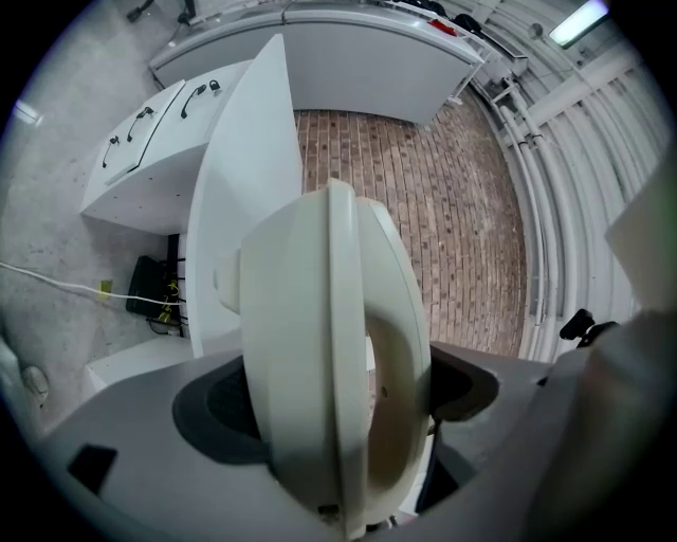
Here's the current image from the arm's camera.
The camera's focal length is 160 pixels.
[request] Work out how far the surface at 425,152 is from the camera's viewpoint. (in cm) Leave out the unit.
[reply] 79.9
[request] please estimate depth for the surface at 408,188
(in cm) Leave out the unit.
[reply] 77.8
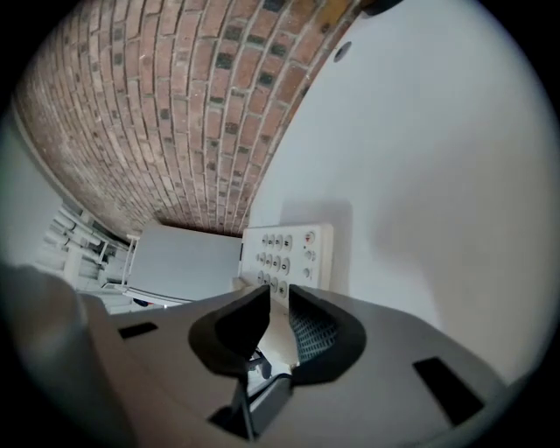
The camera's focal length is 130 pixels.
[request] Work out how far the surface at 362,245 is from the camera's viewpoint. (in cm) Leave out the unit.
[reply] 11.3
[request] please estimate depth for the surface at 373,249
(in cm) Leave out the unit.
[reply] 10.3
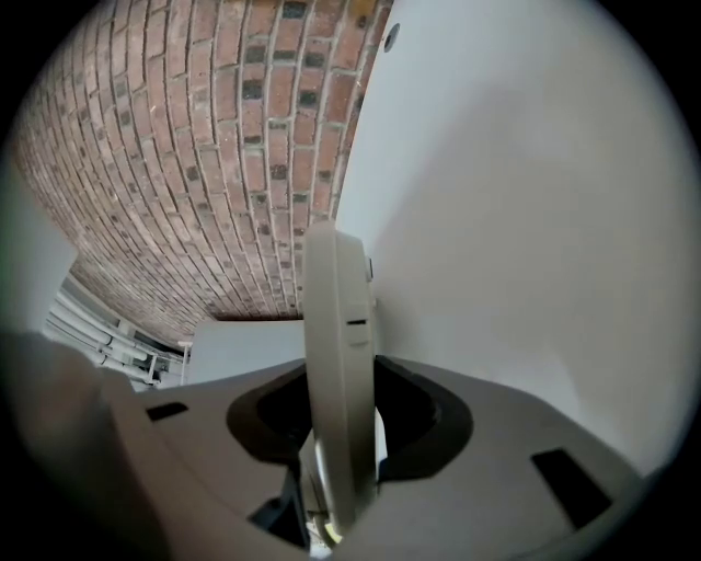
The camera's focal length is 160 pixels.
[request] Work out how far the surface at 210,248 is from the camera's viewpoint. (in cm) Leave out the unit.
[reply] 47.9
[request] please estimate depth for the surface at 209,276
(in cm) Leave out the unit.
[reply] 58.8
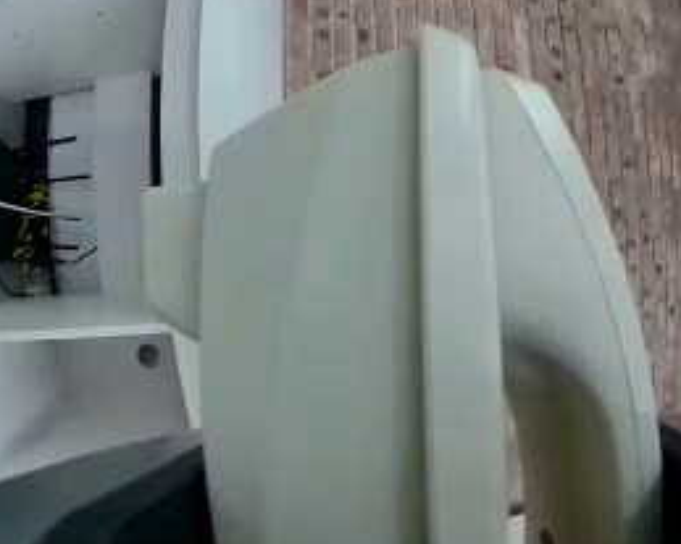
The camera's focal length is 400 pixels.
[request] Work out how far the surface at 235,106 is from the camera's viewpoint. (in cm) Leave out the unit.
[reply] 56.3
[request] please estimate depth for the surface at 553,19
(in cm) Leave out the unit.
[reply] 94.9
